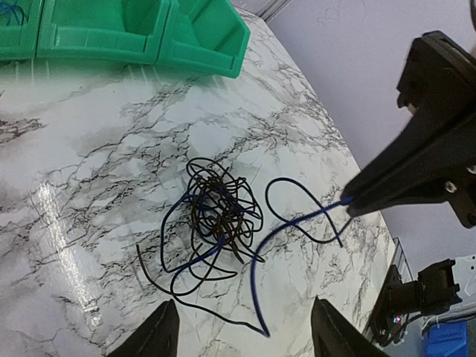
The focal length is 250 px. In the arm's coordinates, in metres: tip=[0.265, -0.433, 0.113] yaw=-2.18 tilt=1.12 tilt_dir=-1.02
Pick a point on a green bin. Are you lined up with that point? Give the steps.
Green bin: at (205, 39)
Where the gripper would land if lowered straight down: (156, 311)
Error right in the image ≈ -0.001 m
Error up in the image ≈ 0.351 m
Image right, in the arm's axes = (cos(yaw), sin(yaw)) = (cos(-2.18), sin(-2.18)) = (-0.572, -0.820)
Image up, in the arm's axes = (-sin(yaw), cos(yaw)) = (0.820, -0.572)
Move = error right × image right + error up × image up = -0.001 × (-0.572, -0.820) + 0.351 × (0.820, -0.572) = (0.288, -0.200) m
New position = tip + move = (0.265, -0.433) + (0.288, -0.200) = (0.553, -0.633) m
Length of the move = √(0.288² + (-0.200)²) = 0.351 m
Lined up (within 0.02 m)? 0.351 ≥ 0.02, so no
